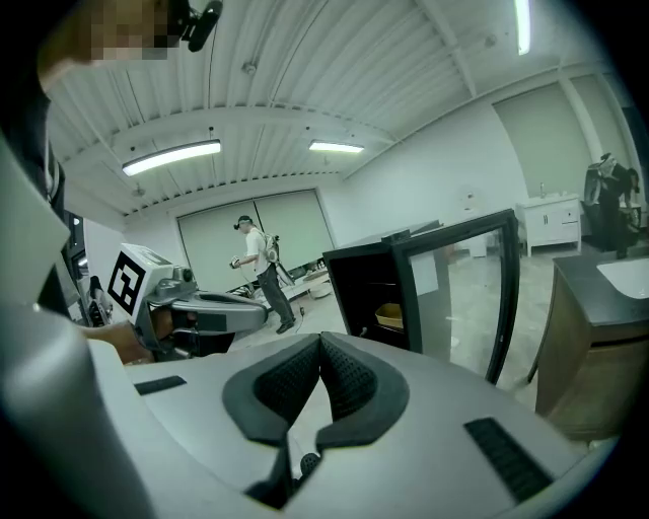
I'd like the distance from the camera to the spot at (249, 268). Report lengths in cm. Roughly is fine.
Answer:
Approximately 330 cm
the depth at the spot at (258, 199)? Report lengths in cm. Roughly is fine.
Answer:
Approximately 341 cm
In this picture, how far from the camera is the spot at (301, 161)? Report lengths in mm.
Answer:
Approximately 3173 mm
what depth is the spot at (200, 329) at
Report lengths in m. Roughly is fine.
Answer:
Approximately 0.13 m
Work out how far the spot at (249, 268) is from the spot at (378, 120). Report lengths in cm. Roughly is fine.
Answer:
Approximately 408 cm
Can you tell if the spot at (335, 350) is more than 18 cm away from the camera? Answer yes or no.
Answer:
No
